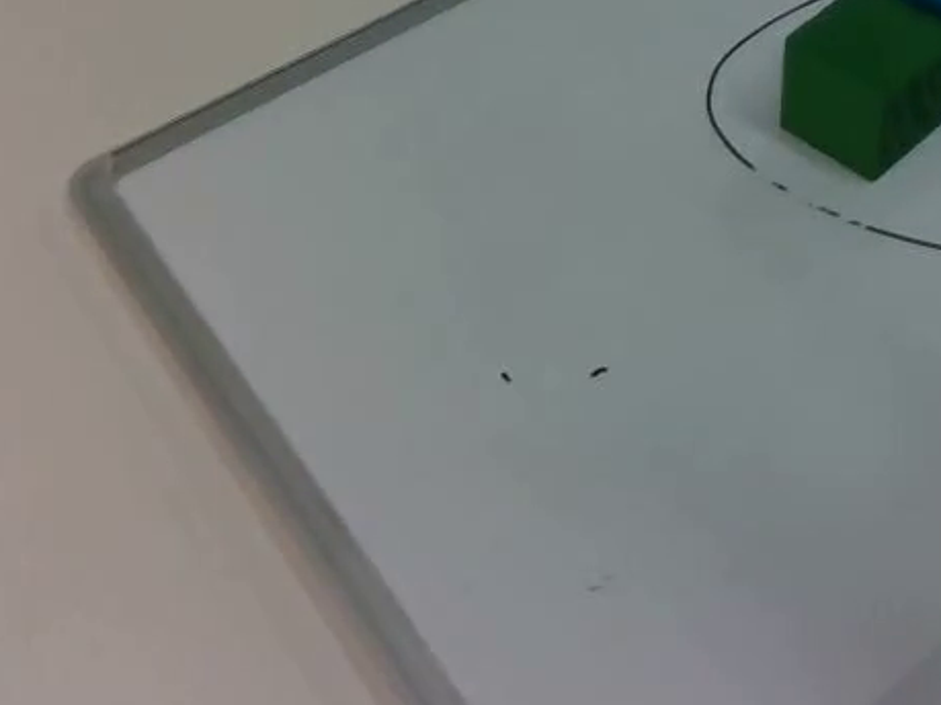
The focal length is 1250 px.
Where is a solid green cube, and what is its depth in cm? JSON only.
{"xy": [872, 62], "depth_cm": 47.9}
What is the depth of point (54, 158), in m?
0.555
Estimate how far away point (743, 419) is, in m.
0.441
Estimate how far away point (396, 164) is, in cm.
53.5
